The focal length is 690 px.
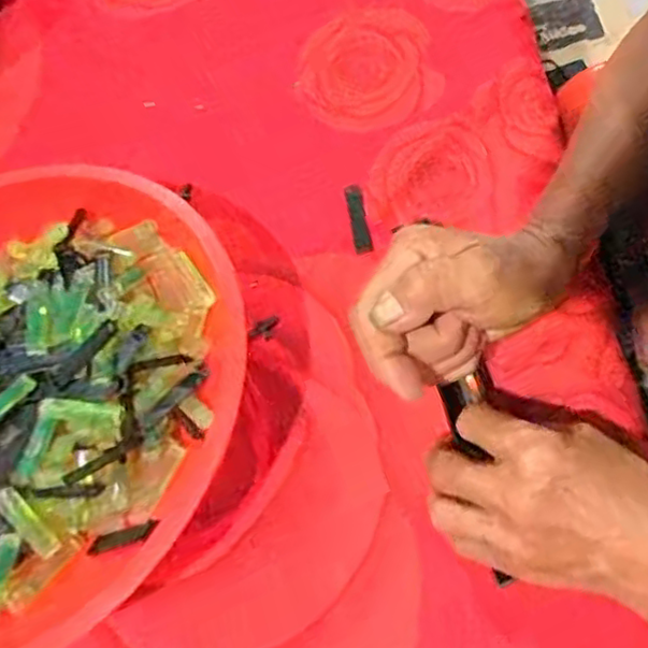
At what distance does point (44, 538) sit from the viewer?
398 millimetres

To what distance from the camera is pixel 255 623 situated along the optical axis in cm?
37.8

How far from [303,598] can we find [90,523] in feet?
0.376

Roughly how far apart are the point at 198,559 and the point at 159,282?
0.150 metres

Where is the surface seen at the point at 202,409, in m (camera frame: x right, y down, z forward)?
(-0.060, 0.041, 0.399)

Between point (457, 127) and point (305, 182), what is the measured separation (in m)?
0.108

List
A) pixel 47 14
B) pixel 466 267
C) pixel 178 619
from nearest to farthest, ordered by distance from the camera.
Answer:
pixel 466 267
pixel 178 619
pixel 47 14

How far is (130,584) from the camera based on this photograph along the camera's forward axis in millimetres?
339

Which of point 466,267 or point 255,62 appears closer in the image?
point 466,267

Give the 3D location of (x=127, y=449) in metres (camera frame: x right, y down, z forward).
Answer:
(-0.098, 0.061, 0.409)

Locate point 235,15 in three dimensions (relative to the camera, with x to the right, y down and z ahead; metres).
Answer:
(-0.068, -0.245, 0.536)

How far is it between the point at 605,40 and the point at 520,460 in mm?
709

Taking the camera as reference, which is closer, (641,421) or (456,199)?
(641,421)

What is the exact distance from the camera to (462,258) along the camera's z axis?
296 millimetres

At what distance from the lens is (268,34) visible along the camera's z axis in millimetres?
513

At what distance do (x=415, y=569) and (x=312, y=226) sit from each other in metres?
0.206

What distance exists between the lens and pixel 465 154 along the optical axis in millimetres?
439

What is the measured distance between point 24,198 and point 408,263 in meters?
0.254

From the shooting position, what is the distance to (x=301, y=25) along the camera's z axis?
1.668 feet

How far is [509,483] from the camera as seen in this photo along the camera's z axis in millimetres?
296

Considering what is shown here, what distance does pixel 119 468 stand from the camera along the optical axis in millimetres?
407

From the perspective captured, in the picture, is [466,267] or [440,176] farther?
[440,176]

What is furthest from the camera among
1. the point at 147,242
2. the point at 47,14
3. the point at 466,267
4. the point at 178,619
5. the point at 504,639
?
the point at 47,14
